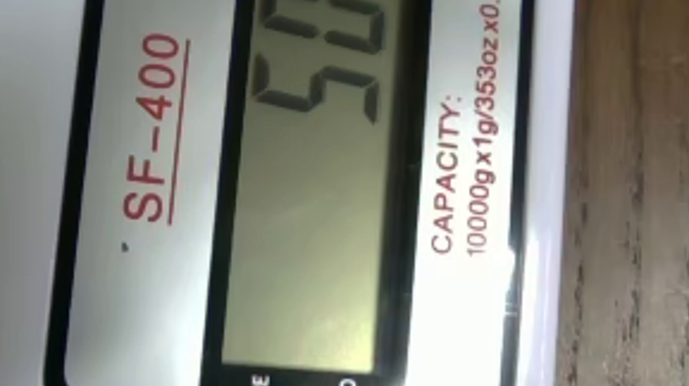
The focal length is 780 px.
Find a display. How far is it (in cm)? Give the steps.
Position in the image: (327, 58)
Edges: (242, 153), (389, 166)
Span in pixels = √((389 − 242)² + (166 − 153)²) = 148 px
Actual span ≈ 1.8 cm
Depth = focal length × actual span ÷ span in pixels = 780 × 1.8 ÷ 148 = 9.5 cm
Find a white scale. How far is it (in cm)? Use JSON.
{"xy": [56, 146], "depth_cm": 9.0}
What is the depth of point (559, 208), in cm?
10.2
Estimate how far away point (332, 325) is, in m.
0.094
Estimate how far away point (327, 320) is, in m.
0.094
